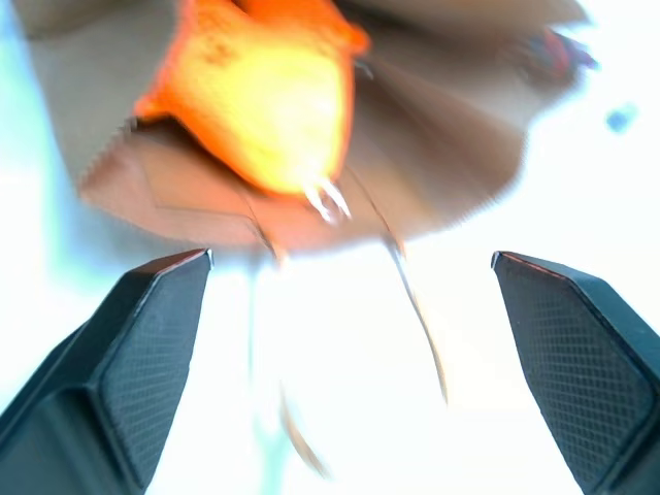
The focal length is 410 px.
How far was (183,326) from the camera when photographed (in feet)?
0.27

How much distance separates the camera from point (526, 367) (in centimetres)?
8.6

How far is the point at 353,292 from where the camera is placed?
0.17 metres

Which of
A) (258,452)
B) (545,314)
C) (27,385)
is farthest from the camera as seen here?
(258,452)

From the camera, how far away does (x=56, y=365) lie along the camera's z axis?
0.191ft

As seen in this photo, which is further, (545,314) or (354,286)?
(354,286)

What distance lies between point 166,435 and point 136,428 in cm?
1.3

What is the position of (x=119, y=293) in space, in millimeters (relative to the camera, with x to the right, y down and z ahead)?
(-35, 8, 69)

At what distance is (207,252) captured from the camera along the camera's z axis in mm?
99

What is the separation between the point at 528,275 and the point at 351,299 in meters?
0.09

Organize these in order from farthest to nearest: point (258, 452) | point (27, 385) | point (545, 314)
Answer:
point (258, 452)
point (545, 314)
point (27, 385)

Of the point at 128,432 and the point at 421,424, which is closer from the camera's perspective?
the point at 128,432

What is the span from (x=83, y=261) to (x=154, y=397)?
92mm

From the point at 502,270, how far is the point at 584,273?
0.02m

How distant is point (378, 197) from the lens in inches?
7.45

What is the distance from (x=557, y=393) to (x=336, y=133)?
0.431 ft

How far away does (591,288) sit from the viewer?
7.2 centimetres

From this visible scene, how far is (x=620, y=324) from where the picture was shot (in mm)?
64

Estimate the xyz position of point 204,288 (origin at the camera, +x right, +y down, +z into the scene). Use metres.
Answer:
(-0.029, 0.010, 0.098)

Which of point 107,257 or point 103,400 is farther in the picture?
point 107,257

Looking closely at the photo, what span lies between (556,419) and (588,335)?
0.02 m

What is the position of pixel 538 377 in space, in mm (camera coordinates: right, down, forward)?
(43, 26, 81)

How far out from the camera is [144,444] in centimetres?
6.7
